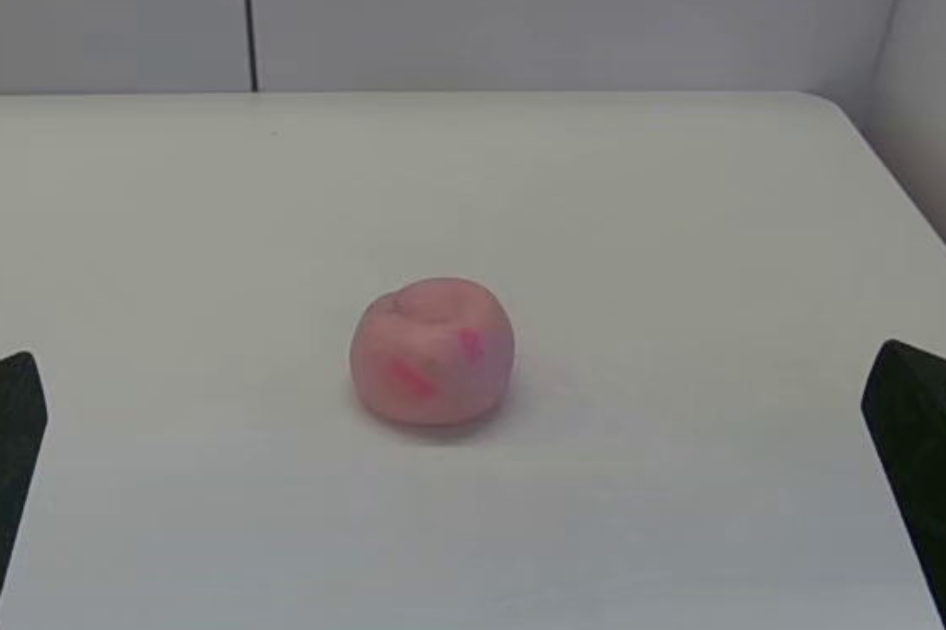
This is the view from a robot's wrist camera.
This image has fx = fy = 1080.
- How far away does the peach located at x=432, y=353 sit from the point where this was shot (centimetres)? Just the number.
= 39.1
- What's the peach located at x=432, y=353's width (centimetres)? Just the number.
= 6.1
